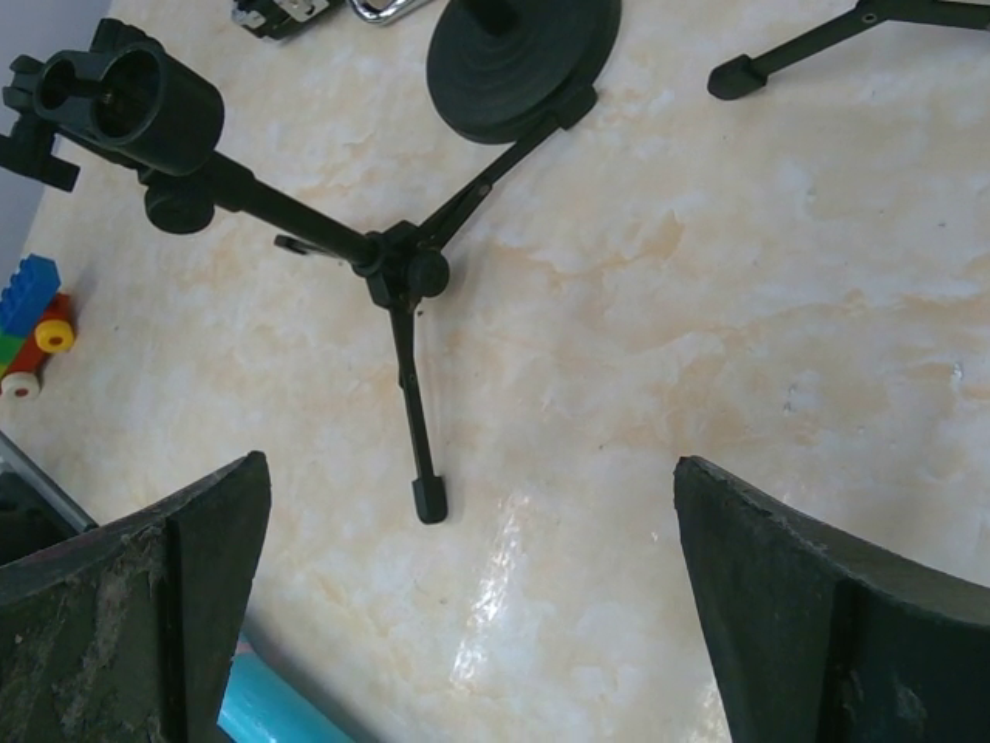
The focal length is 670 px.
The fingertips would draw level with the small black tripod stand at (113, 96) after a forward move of 8.1 centimetres.
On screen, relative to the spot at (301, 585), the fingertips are higher.
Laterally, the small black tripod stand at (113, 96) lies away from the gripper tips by 9.1 centimetres left.
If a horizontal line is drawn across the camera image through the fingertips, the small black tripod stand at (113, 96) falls above it.
